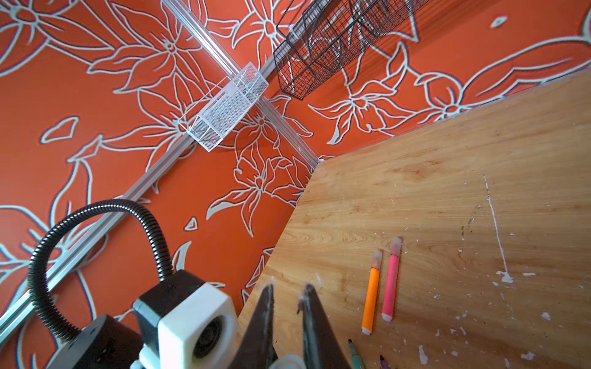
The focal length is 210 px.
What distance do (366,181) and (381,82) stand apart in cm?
25.4

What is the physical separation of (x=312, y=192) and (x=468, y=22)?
0.56m

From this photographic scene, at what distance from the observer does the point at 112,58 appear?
570 millimetres

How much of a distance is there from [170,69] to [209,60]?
13.9 centimetres

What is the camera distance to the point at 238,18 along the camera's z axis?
2.051ft

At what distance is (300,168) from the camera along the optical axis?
892 millimetres

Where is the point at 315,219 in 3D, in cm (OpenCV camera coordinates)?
(8.4, 11.8, 63.9)

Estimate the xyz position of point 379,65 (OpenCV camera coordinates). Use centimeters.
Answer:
(23.6, -27.3, 53.5)

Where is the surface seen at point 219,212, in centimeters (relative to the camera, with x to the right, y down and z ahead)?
(-22.4, 10.2, 66.9)

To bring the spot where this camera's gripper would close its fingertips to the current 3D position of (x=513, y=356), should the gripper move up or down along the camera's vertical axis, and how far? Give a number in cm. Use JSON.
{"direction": "down", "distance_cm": 12.6}

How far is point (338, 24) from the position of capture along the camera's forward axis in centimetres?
49.9

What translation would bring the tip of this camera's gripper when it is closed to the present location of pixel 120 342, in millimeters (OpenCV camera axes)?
(-129, 69, 66)

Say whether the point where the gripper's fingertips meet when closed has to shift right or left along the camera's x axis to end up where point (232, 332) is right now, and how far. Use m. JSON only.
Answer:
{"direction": "left", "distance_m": 0.030}

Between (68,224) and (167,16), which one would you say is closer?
(68,224)

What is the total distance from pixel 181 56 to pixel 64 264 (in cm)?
61.1

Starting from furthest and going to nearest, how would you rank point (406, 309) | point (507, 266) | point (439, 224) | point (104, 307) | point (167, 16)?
point (167, 16) > point (104, 307) > point (439, 224) > point (406, 309) > point (507, 266)

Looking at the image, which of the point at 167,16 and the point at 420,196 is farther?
the point at 167,16

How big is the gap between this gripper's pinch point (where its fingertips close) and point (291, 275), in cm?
49.8

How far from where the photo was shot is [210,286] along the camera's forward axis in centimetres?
12.0

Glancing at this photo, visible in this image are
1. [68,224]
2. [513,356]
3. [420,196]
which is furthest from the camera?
[420,196]

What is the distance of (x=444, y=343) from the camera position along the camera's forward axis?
260mm

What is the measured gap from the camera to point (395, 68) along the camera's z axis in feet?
1.71

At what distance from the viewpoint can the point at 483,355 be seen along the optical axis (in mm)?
233

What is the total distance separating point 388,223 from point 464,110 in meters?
0.34

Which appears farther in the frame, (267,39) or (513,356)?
(267,39)

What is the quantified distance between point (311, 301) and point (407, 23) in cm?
57.3

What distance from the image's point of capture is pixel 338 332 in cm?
36.8
